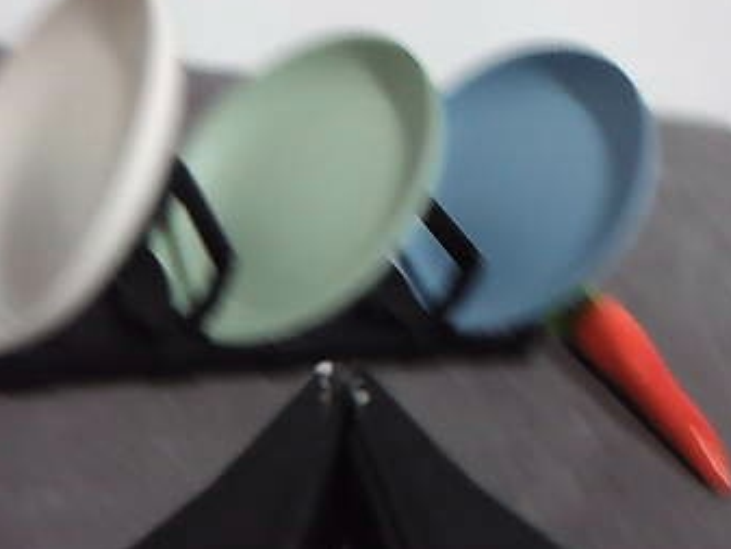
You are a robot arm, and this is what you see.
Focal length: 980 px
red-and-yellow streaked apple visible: no
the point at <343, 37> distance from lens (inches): 23
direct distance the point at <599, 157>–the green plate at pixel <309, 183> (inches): 7
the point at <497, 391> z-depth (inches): 23
